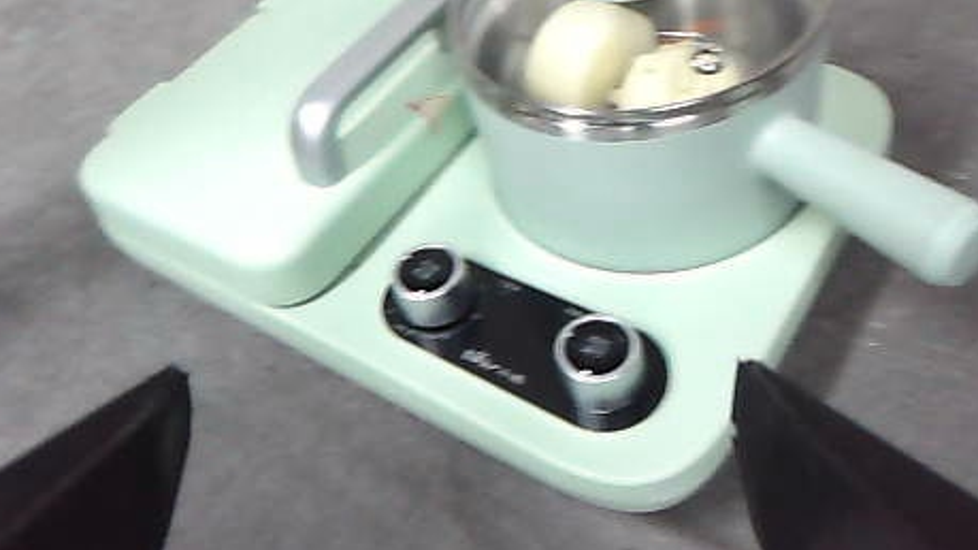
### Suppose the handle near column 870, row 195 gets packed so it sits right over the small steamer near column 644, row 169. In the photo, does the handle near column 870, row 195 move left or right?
left

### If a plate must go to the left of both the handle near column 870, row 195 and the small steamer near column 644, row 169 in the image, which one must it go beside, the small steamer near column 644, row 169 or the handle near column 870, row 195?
the small steamer

